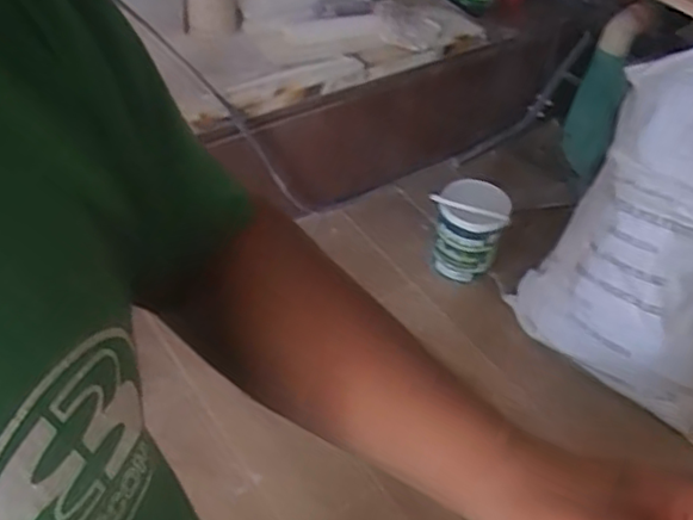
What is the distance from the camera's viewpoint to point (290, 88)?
1725mm

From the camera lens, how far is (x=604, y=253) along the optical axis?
1.547 metres

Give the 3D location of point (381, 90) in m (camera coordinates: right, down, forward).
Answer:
(0.090, -0.440, 1.927)

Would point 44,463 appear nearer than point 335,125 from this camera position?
Yes

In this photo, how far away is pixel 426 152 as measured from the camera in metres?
1.929

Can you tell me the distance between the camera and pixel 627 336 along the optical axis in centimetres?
154.4

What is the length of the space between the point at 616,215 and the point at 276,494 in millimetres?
870

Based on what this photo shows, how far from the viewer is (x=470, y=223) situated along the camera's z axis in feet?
5.620

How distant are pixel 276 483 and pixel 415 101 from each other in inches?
39.95

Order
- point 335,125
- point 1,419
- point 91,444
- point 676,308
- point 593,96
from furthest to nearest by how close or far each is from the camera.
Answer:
point 335,125 → point 593,96 → point 676,308 → point 91,444 → point 1,419

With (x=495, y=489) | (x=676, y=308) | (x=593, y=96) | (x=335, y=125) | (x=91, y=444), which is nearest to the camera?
(x=91, y=444)

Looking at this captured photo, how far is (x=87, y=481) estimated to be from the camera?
9.46 inches

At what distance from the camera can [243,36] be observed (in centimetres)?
180.0

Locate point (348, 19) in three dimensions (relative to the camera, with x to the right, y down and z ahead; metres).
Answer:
(0.006, -0.600, 1.860)

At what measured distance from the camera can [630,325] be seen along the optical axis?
153.6 cm

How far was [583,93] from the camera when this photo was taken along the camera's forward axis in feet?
5.534

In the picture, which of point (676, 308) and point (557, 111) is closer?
point (676, 308)

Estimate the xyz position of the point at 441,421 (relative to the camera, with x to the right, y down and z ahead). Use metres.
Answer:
(0.045, 0.077, 0.356)

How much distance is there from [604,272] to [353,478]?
0.661 metres

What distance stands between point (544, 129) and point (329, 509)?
4.285ft

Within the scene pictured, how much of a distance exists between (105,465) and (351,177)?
5.972 feet

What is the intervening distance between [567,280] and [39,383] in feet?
5.036

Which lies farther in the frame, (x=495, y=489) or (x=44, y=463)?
(x=495, y=489)
